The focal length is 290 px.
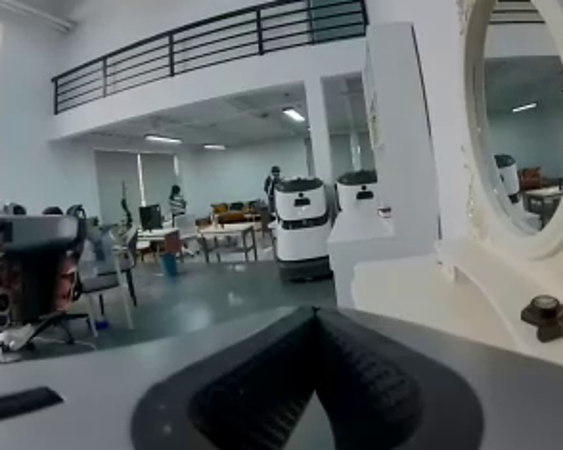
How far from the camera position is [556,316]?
0.364 meters

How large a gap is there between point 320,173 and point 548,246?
313.5 cm

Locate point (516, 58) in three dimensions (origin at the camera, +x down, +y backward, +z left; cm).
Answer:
(-37.2, -47.5, -55.2)

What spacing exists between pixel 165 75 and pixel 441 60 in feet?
13.656

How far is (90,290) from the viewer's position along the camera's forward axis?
2281 millimetres

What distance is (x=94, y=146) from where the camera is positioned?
527.4 cm

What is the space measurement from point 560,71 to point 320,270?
2.729m

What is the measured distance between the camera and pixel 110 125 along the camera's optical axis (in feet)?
14.555

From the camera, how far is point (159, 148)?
5.847 metres

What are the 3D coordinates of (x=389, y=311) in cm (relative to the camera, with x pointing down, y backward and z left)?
(23.7, -74.2, -28.2)

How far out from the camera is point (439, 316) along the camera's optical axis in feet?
2.140

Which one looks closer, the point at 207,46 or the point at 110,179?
the point at 207,46

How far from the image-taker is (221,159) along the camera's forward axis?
5.705m

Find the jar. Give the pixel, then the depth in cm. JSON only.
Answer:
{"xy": [546, 316], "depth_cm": 37.5}

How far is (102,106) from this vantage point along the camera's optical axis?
4283 mm

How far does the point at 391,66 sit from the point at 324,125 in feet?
7.109

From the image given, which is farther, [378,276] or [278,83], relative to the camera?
[278,83]

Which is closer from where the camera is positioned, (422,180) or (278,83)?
(422,180)
